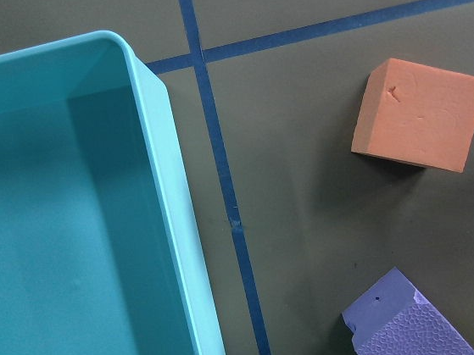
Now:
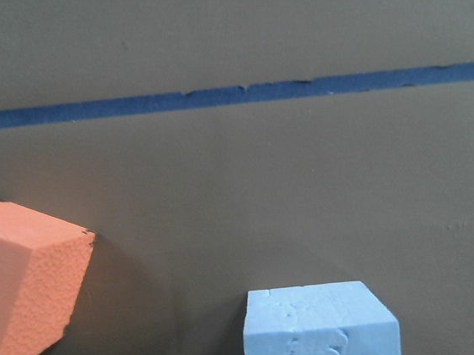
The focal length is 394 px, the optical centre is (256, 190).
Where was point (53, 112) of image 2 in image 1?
[410, 7]
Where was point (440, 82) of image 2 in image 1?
out of view
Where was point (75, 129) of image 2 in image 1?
[427, 18]
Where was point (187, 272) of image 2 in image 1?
out of view
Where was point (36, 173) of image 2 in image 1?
[401, 53]
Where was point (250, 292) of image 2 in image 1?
out of view
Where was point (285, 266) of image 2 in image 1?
out of view
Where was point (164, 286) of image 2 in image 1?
out of view
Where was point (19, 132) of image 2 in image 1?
[387, 25]
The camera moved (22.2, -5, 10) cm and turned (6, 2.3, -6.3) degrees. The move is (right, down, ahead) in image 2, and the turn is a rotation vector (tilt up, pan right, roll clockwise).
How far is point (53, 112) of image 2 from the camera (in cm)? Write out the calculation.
Same point in image 1: (410, 7)
Lens distortion: small
Without the rotation = (410, 7) rotated by (-6, -2.3, 6.3) degrees = (402, 73)
Parallax in x = 402 - 53 = 349 px
Pixels from centre = 402 - 256 = 146 px
Depth = (focal length × move right - pixels from centre × move ahead) / parallax = (394 × 22.2 - 146 × 10) / 349 = (8746.8 - 1460) / 349 = 7286.8 / 349 = 20.9 cm
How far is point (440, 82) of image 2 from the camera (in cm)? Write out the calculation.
Same point in image 1: out of view, so can't triangulate
Estimated depth ≈ 20.7 cm
